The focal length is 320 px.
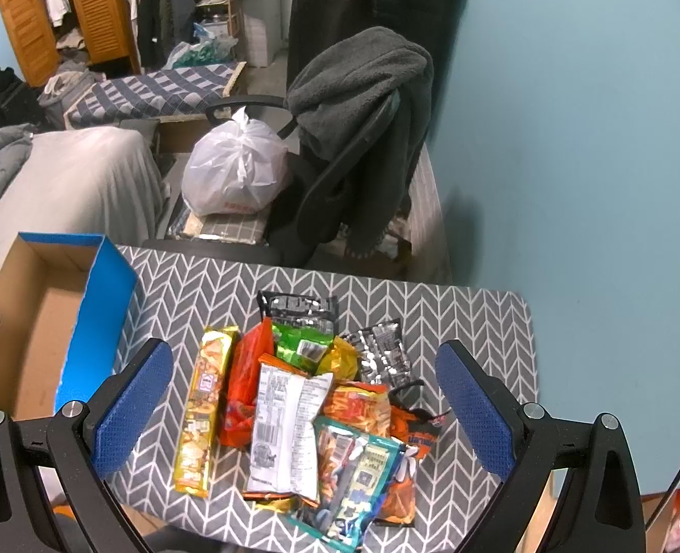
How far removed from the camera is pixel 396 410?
326mm

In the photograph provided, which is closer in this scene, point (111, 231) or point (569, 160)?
point (569, 160)

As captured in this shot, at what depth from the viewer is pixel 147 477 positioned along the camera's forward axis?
29.0 cm

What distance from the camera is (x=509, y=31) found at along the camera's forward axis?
0.439 metres

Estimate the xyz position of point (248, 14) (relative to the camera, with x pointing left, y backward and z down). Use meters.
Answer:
(0.631, -1.694, -1.956)

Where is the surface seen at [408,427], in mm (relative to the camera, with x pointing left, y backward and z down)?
(-76, -305, 161)

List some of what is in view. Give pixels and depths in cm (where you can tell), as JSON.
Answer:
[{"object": "white plastic bag", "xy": [236, 169], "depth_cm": 66.6}, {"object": "grey chevron table", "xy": [472, 328], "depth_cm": 44.2}, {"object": "long yellow bar", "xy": [203, 405], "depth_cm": 32.8}, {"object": "blue wall", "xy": [575, 128]}, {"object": "grey fleece", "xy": [360, 76], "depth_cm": 41.2}, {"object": "white packet", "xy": [288, 431], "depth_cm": 26.8}]

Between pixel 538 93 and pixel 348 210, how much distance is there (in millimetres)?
450

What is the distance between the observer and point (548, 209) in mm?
420

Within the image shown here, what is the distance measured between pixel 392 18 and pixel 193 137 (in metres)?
1.249

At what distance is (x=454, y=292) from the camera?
1.536ft

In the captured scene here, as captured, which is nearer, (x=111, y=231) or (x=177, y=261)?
(x=177, y=261)

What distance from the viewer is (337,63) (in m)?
0.489

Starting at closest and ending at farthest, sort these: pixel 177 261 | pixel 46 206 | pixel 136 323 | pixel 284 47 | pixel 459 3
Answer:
pixel 136 323
pixel 177 261
pixel 459 3
pixel 46 206
pixel 284 47

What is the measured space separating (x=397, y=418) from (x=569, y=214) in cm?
36.6

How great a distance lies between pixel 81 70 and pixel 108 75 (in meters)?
0.311

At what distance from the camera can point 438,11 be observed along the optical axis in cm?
65.6

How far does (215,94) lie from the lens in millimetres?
1255
